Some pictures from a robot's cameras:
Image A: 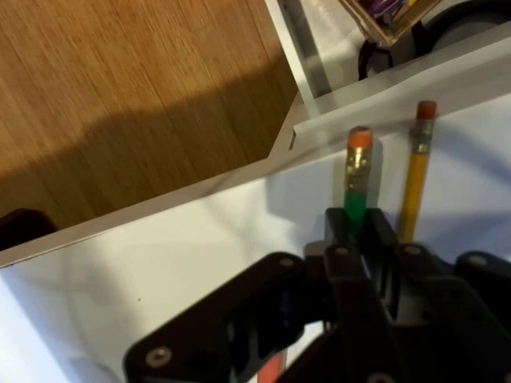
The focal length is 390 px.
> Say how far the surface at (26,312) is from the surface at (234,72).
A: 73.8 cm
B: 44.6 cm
A
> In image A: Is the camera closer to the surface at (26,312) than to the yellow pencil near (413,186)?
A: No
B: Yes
A
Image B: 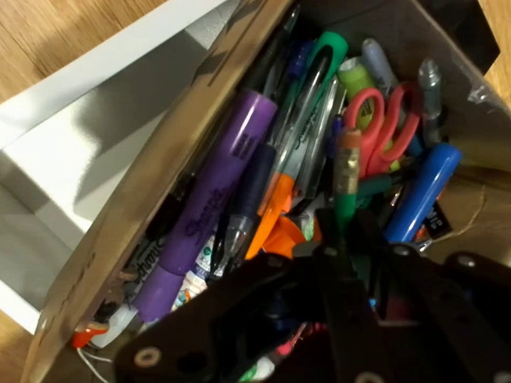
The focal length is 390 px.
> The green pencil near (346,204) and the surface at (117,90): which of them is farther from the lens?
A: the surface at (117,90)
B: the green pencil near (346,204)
A
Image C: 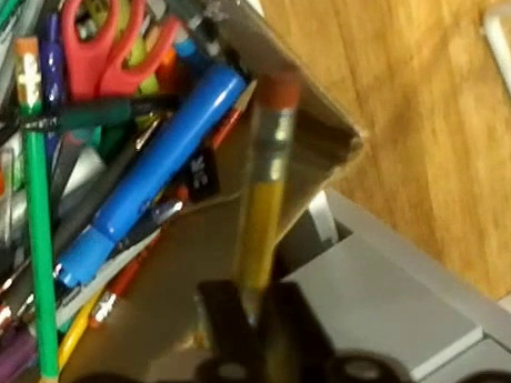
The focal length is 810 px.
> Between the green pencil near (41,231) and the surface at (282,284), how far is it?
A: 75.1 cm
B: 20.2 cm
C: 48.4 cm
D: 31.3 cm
B
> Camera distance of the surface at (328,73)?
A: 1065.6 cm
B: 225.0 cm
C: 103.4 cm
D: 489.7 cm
C
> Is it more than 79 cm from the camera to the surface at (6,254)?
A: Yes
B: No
B
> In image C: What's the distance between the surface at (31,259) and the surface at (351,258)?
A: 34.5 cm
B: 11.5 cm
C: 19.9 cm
C
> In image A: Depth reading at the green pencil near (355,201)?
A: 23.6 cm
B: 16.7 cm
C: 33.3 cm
B
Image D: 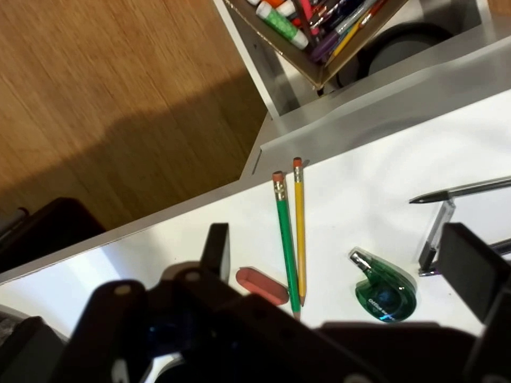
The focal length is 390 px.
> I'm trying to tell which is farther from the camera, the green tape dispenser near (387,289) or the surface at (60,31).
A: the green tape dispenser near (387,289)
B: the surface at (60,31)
B
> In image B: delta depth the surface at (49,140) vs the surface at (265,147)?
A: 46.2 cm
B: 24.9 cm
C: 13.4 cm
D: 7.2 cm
C
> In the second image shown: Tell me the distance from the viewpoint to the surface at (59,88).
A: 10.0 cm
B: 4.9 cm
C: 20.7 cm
C
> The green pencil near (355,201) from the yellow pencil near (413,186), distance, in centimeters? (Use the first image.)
2.6 cm
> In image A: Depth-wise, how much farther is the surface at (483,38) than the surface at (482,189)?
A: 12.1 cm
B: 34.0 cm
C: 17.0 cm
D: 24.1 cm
C
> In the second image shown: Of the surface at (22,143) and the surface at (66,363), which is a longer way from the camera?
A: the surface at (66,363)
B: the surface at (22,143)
B
